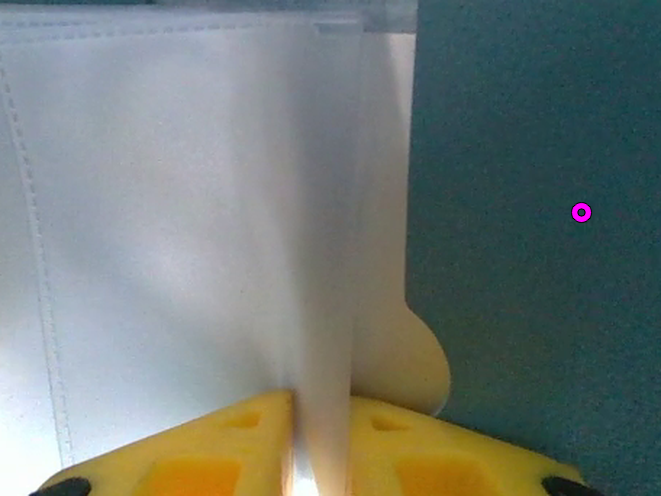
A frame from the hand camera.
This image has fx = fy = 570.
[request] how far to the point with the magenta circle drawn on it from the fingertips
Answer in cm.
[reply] 5.4 centimeters
